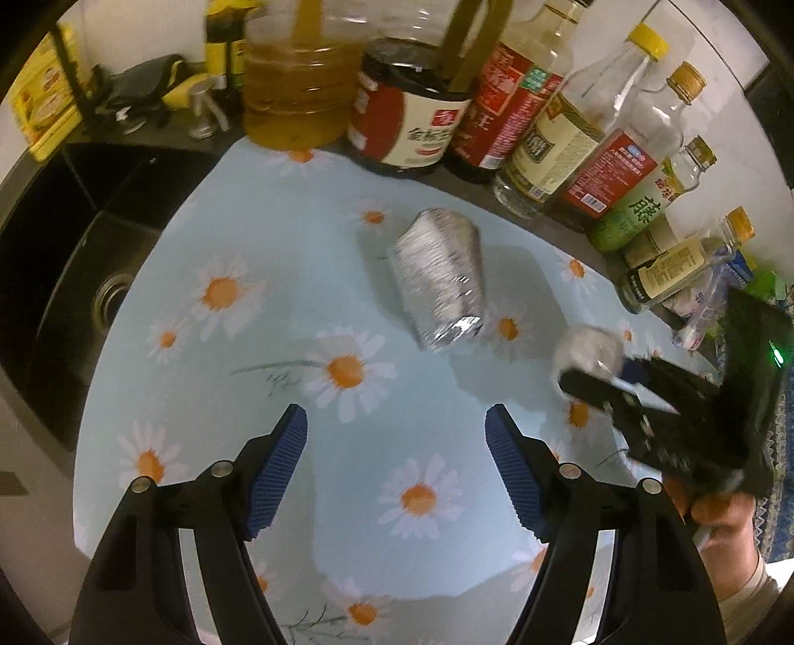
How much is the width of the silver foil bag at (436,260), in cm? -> 5.5cm.
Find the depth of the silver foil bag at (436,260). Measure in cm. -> 17.9cm.
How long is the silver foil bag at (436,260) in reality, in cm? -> 8.5cm.
